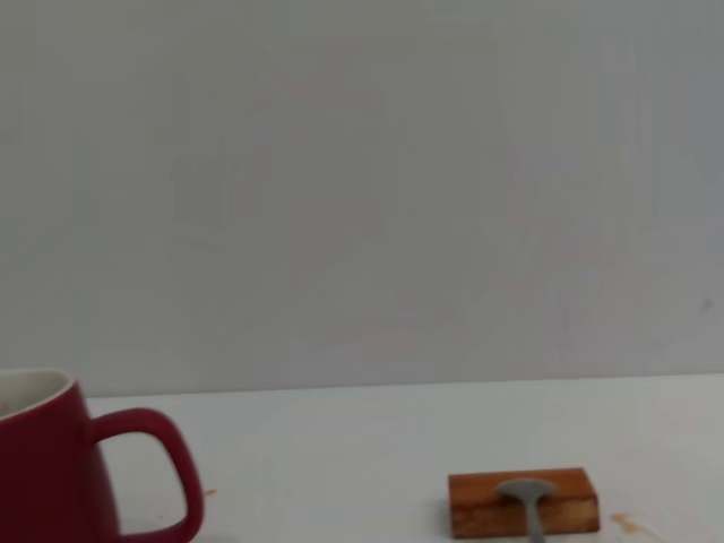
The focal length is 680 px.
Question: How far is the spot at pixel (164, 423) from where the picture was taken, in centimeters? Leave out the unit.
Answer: 26.7

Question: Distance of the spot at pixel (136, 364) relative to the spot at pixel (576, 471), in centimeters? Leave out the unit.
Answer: 34.2

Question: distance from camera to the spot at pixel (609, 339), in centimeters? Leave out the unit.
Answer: 47.3

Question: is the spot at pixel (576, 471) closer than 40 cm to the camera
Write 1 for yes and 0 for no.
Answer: 1

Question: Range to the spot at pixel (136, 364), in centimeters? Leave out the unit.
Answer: 51.9

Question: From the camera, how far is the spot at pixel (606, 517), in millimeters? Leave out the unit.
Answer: 303

